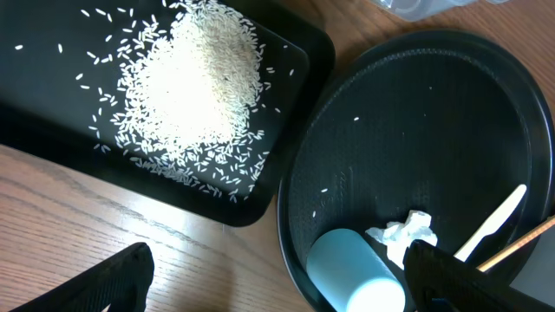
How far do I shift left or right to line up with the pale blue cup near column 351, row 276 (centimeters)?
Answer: Around 6.5 centimeters to the right.
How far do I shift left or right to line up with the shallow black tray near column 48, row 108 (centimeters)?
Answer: Around 19.3 centimeters to the left.
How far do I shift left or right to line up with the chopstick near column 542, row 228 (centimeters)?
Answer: Around 33.5 centimeters to the right.
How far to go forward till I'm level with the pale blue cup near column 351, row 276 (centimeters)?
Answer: About 10.8 centimeters along the axis.
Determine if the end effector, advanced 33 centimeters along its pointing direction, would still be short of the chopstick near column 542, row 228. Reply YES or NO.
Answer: NO.
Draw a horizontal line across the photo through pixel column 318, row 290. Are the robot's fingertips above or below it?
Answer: In the photo, the robot's fingertips are above pixel column 318, row 290.
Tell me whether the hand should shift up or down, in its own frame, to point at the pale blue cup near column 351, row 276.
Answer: The gripper should go down.
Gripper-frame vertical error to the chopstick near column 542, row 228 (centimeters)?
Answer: You'd move 16.7 centimeters down.
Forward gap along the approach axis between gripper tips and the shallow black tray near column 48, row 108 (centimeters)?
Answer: 15.6 centimeters forward.
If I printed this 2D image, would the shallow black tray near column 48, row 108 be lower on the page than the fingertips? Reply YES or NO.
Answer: NO.
